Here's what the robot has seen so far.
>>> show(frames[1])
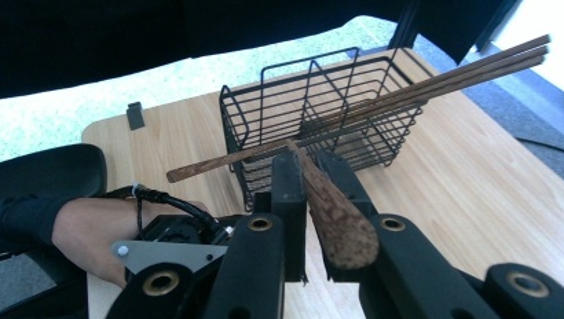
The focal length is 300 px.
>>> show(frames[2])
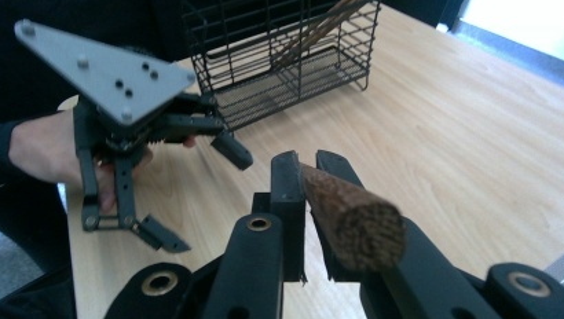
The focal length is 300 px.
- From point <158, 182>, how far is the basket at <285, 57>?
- 0.218 m.
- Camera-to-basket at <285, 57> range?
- 0.385 m.
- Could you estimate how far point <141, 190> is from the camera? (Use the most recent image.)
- 0.320 m.
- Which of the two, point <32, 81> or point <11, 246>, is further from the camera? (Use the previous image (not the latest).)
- Point <32, 81>.
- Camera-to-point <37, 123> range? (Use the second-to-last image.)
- 1.261 m.
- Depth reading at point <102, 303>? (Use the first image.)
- 0.298 m.
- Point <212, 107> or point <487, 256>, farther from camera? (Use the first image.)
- Point <212, 107>.
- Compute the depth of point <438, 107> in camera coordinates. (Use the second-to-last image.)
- 0.491 m.
